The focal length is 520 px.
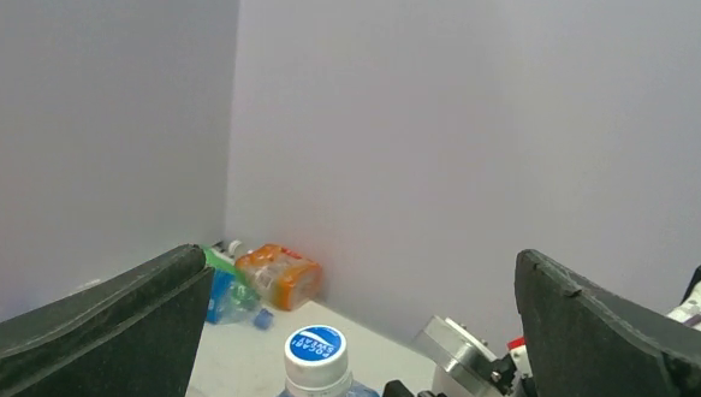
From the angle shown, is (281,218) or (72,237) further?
(281,218)

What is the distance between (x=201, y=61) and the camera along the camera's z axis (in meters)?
0.926

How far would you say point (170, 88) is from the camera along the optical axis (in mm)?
888

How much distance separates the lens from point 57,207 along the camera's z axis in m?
0.789

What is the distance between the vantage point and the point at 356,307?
1027mm

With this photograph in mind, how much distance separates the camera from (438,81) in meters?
0.823

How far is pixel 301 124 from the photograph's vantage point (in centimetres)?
97.5

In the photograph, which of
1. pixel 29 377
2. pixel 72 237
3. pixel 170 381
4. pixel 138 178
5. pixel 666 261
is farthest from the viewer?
pixel 138 178

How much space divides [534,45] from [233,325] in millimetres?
665

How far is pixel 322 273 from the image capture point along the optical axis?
1.044m

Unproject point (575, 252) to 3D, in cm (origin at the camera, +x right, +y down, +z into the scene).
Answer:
(35.5, 8.4, 80.0)

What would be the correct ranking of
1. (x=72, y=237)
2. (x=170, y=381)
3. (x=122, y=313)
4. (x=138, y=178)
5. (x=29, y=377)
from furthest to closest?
(x=138, y=178)
(x=72, y=237)
(x=170, y=381)
(x=122, y=313)
(x=29, y=377)

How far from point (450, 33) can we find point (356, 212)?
36.0cm

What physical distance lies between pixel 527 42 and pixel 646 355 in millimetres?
751

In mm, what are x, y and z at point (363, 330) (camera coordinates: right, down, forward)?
(25, 240, 949)

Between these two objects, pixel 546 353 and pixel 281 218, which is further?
pixel 281 218

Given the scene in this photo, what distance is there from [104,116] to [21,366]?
809 mm

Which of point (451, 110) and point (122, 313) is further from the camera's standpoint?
point (451, 110)

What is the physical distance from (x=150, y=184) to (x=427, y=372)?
1.897 feet

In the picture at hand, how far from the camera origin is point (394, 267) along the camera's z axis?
958 mm

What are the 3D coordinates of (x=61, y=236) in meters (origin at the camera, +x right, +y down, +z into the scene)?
(-0.441, 0.058, 0.814)

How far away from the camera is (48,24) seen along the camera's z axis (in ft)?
2.243

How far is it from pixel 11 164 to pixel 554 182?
0.769 meters
